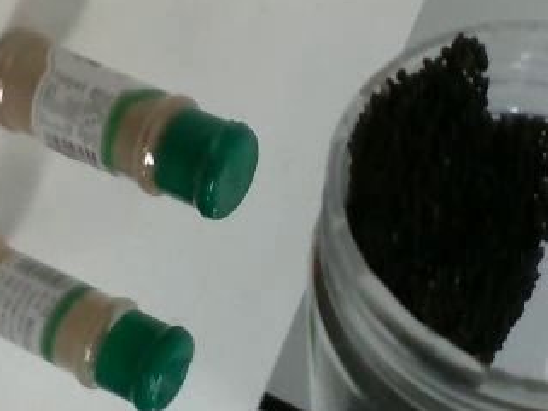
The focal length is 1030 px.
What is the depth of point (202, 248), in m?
0.61
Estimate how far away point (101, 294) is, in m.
0.40
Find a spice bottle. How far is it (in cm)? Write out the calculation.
Location: (87, 331)
Edges: (42, 355), (78, 282)
Apparent span = √((78 − 42)² + (355 − 282)²) = 81 px
Real span ≈ 3.1 cm
Distance = focal length × real span ÷ apparent span = 1030 × 3.1 ÷ 81 = 39.4 cm
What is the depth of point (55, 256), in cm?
47.7
